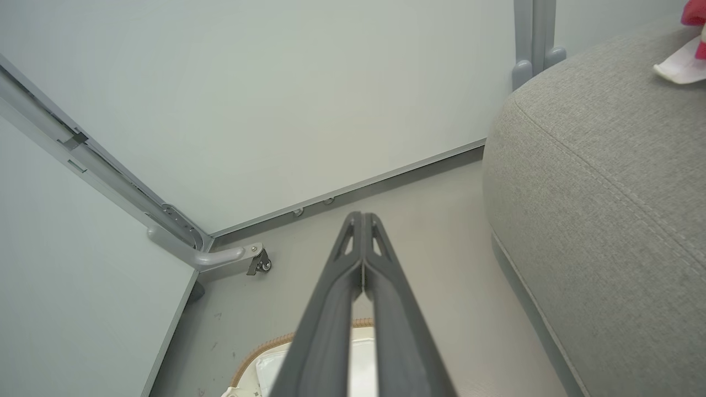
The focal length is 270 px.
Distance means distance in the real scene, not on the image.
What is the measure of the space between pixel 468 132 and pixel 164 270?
2.662ft

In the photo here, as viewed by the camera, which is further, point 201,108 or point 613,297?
point 201,108

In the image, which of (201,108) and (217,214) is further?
(217,214)

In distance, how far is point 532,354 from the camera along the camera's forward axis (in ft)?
1.30

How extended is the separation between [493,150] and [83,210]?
0.76 m

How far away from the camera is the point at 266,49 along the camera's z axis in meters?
0.51

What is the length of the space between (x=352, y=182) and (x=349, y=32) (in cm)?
35.5

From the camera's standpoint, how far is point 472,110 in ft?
1.99

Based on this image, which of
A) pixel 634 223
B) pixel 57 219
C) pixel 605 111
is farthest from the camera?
pixel 57 219

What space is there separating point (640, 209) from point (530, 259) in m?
0.15

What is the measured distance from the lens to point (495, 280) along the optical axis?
49.3cm

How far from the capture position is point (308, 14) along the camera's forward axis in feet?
1.56

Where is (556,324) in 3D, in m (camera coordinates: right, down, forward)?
(0.227, 0.142, 0.294)

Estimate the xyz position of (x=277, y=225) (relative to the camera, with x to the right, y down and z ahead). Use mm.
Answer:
(-244, 91, 872)

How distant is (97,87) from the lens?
0.53 meters

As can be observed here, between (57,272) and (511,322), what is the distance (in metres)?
0.80

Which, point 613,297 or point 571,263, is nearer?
point 613,297

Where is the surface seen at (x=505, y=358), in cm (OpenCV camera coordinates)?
(23.4, 24.7, 40.6)

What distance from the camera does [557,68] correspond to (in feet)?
1.01

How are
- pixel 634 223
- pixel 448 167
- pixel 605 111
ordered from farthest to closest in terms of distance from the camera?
1. pixel 448 167
2. pixel 605 111
3. pixel 634 223

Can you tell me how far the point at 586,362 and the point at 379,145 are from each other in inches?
20.60

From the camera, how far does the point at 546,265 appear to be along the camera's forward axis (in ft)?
0.89

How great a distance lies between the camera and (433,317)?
0.49m
